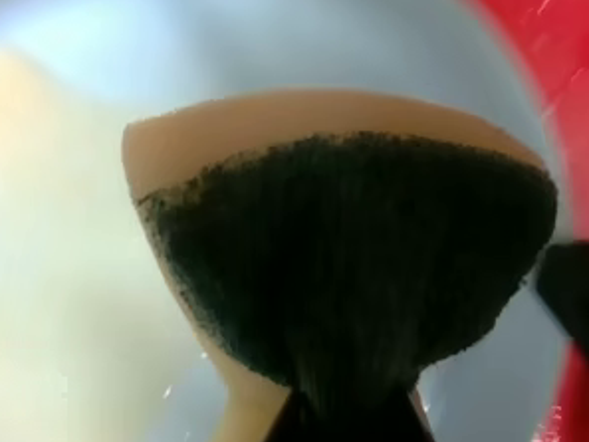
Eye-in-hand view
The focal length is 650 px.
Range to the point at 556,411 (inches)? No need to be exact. Roughly 8in.
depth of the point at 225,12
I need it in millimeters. 142mm from the camera.
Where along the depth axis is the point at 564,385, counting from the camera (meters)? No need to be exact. 0.21m from the camera.
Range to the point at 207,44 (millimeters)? I'd estimate 143mm.
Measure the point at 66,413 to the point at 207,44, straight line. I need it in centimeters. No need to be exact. They're about 9cm apart.
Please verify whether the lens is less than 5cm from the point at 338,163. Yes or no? no
